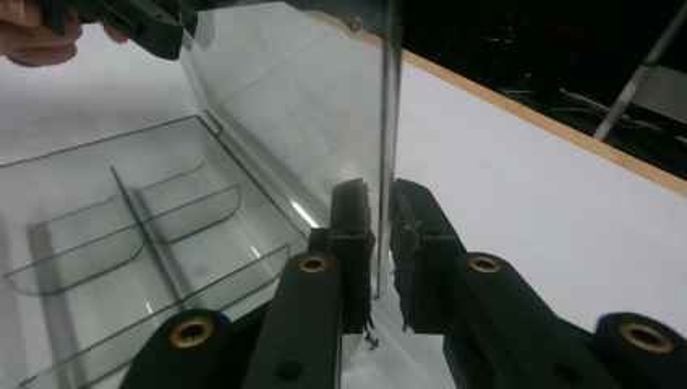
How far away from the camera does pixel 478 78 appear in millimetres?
1724

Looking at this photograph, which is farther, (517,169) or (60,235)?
(517,169)

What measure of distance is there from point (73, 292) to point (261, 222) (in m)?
0.105

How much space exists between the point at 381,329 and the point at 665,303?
17.9 cm

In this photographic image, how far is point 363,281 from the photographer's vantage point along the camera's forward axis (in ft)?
0.255

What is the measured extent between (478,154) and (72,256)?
30.4cm

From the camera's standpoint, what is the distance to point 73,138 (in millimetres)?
285

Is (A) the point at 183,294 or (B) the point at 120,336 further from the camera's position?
(A) the point at 183,294

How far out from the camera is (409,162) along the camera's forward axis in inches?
11.79

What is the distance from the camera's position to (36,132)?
0.287m

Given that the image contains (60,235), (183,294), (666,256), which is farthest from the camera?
(666,256)

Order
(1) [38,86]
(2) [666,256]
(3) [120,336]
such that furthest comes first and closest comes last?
(1) [38,86]
(2) [666,256]
(3) [120,336]

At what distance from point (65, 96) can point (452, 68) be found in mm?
1478

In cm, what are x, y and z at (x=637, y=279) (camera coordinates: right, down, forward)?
(19.1, 5.5, 22.7)

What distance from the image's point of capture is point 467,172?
0.296m

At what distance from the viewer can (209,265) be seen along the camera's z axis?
0.671ft

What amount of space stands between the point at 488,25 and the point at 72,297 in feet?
5.368

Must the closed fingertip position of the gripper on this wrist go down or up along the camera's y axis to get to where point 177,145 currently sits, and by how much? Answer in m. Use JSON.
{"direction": "up", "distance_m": 0.040}

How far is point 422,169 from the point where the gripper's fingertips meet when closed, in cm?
19.3

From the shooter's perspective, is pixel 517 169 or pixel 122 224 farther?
pixel 517 169

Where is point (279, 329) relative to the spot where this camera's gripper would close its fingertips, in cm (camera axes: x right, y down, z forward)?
(-1.9, 1.4, -5.8)

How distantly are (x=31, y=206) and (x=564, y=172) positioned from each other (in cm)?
39.4

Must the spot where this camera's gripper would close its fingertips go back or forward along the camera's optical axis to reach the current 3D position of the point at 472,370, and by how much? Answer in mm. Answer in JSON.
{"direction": "back", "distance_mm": 47}

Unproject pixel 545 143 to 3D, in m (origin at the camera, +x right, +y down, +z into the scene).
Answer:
(0.197, -0.049, 0.342)

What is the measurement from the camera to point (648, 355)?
0.052 m

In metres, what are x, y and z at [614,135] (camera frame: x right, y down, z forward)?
(1.261, -0.272, 1.620)

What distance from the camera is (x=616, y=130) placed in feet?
5.426
